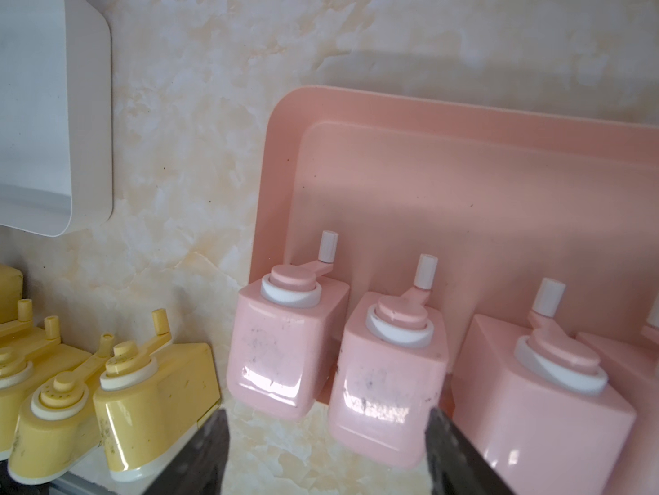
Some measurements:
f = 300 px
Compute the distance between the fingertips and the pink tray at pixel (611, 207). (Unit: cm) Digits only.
20.2
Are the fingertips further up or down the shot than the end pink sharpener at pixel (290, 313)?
Down.
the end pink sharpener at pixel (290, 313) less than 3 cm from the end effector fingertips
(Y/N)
N.
